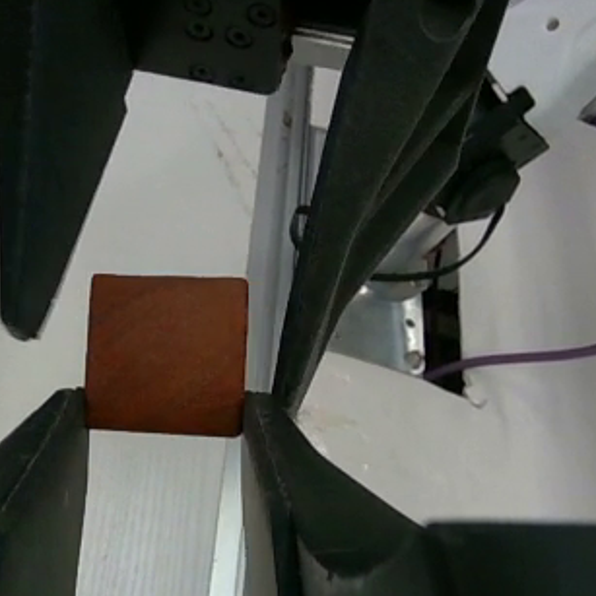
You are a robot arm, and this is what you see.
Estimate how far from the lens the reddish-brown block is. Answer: 15.0 centimetres or so.
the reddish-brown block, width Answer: roughly 3.1 centimetres
